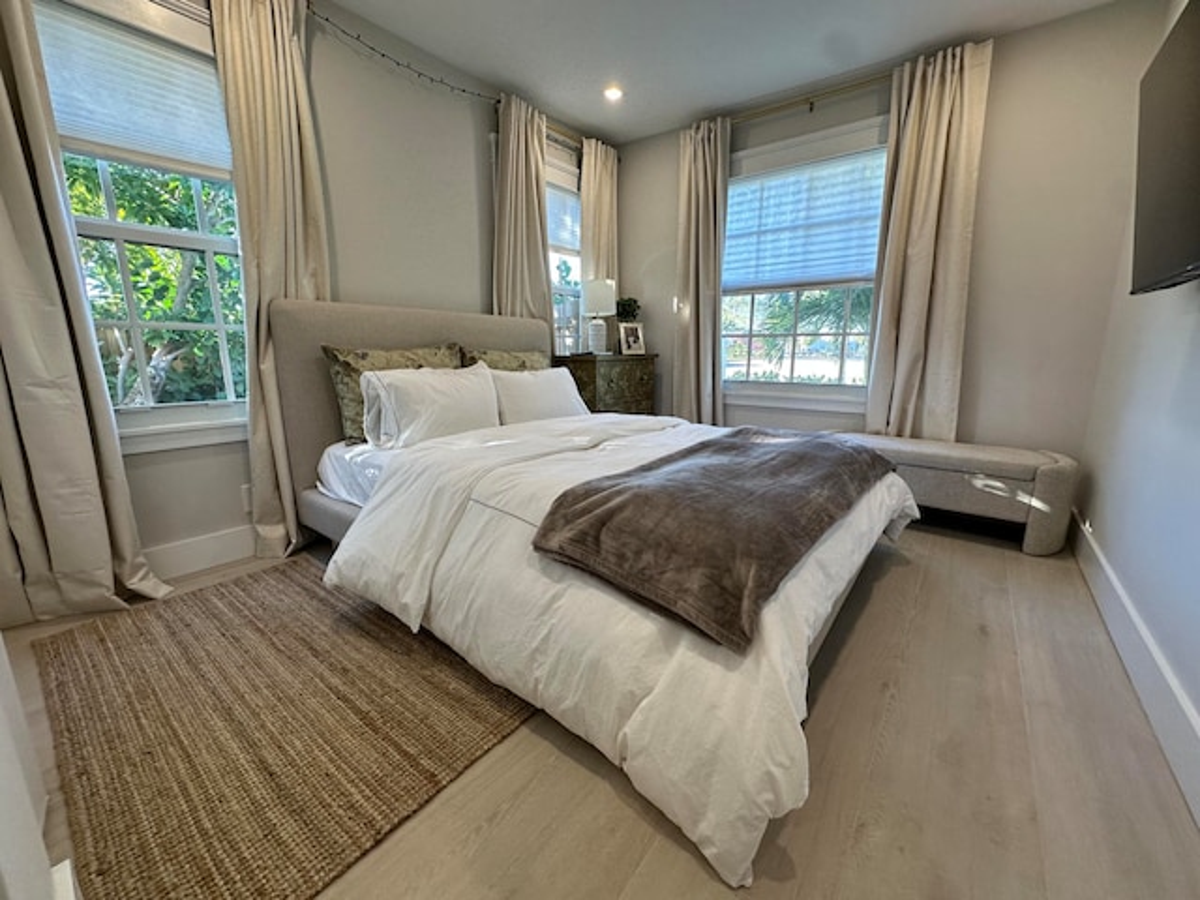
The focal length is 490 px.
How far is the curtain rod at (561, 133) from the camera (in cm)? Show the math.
Edge pixels: (546, 127), (582, 142)
Actual span ≈ 29.8 cm
Apparent span = sqrt((582 - 546)^2 + (142 - 127)^2) = 39 px
Depth = focal length * actual span / apparent span = 490 * 29.8 / 39 = 374.4 cm
